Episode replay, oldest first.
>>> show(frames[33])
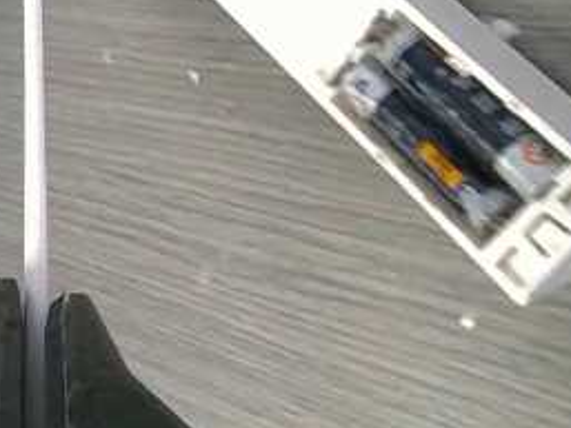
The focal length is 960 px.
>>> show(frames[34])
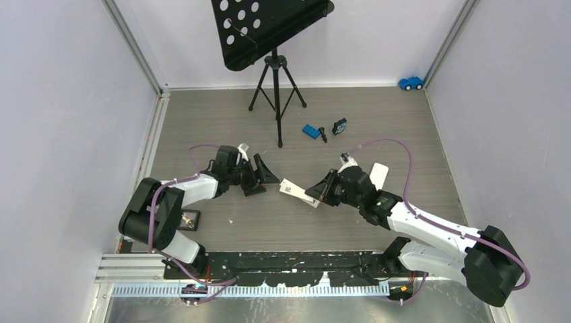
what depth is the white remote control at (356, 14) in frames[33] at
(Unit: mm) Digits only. 201
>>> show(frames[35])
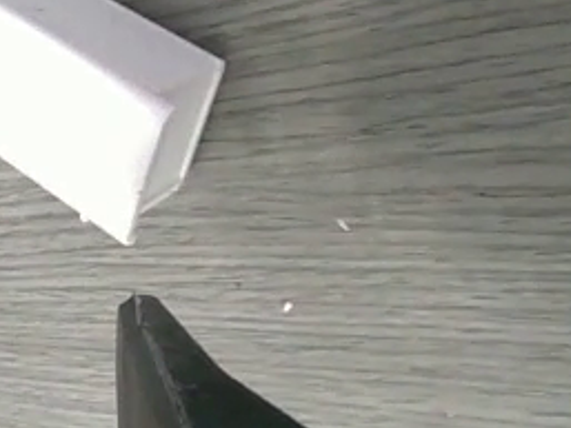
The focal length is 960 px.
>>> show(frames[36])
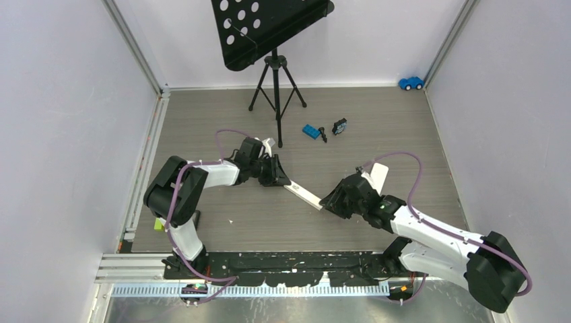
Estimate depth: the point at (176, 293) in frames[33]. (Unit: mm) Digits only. 281
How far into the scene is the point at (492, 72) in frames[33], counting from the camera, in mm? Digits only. 191
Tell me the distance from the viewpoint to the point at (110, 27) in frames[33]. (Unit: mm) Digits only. 279
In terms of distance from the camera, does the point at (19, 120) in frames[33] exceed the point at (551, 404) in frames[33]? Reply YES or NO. YES
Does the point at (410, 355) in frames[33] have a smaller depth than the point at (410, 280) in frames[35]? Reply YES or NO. NO
